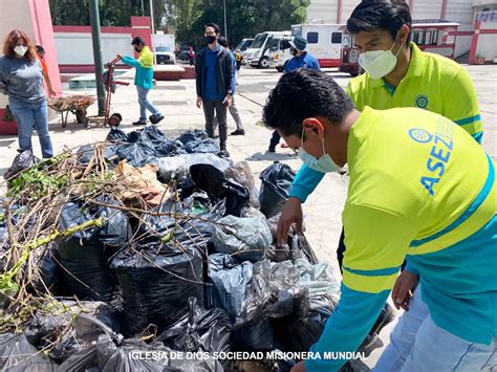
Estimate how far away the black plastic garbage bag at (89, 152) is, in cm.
346.7
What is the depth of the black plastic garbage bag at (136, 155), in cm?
377.9
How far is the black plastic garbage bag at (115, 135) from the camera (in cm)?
440.2
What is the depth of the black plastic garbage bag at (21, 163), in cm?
363.3
